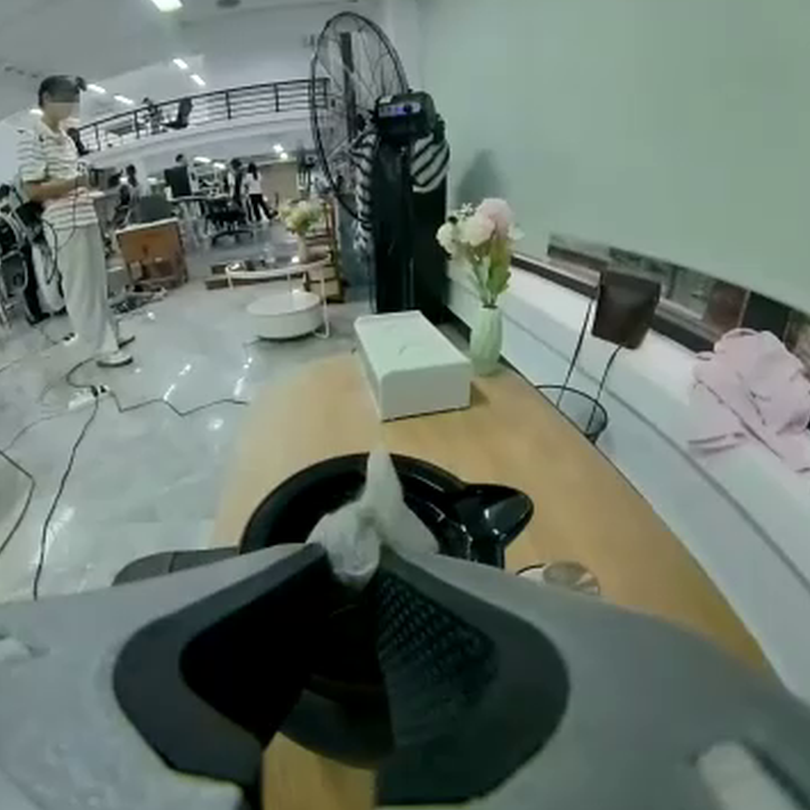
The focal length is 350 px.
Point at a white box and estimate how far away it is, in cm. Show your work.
Location: (418, 370)
Edge pixels: (365, 369), (462, 355)
Span in the image = √((462 − 365)² + (369 − 355)²) = 98 px
True span ≈ 15.1 cm
Depth = focal length × true span ÷ span in the image = 350 × 15.1 ÷ 98 = 53.9 cm
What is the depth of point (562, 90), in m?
0.979
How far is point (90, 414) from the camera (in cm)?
148.5
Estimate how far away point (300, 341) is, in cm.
210.3
